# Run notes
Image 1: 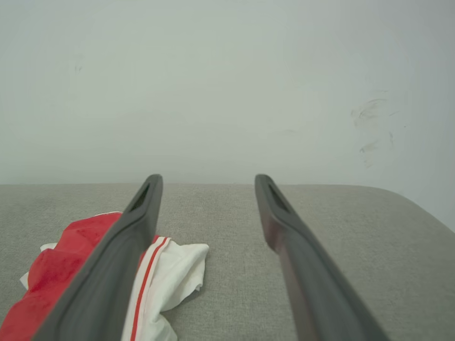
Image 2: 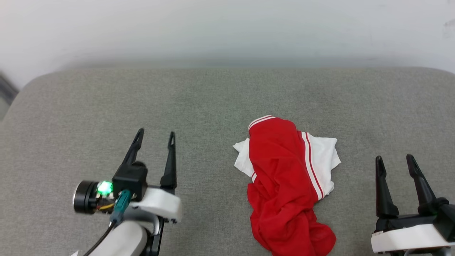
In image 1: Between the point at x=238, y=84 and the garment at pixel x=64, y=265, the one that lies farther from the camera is the point at x=238, y=84.
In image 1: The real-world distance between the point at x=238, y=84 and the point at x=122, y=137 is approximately 352 mm.
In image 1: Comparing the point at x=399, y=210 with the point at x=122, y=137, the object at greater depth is the point at x=122, y=137.
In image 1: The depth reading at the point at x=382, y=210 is 408 mm.
